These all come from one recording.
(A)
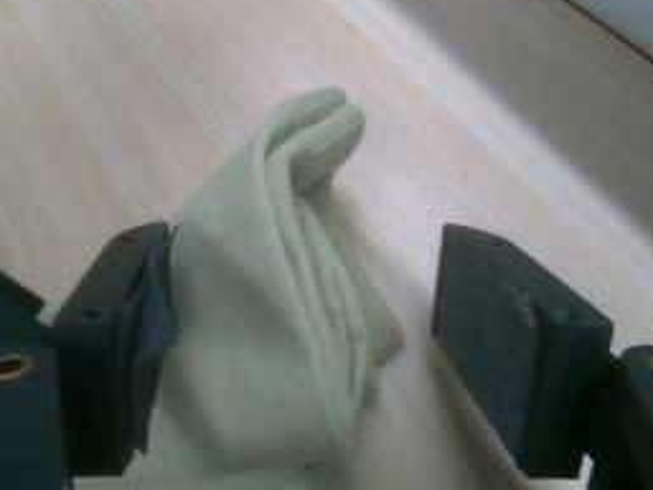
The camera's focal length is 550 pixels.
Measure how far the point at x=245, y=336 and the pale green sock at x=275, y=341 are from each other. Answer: About 0.5 cm.
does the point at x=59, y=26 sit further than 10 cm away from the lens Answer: Yes.
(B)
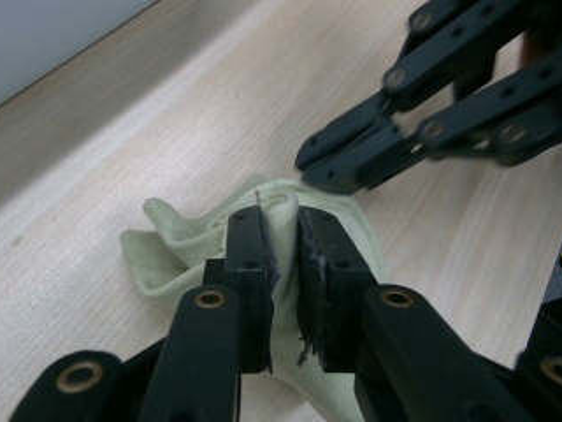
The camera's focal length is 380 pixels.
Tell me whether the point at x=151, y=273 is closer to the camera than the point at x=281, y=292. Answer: No.
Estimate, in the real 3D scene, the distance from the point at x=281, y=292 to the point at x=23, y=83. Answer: About 12.7 cm.
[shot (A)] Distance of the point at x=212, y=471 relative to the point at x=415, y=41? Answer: About 12.0 cm.
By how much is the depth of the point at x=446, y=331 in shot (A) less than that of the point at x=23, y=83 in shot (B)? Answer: 3.7 cm.
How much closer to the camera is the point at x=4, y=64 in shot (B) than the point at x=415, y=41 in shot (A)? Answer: 3.1 cm.
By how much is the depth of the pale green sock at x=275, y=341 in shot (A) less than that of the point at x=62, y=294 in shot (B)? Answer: 4.5 cm.
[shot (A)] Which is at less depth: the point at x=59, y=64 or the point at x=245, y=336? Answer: The point at x=245, y=336.
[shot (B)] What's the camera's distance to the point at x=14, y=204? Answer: About 13.3 cm.
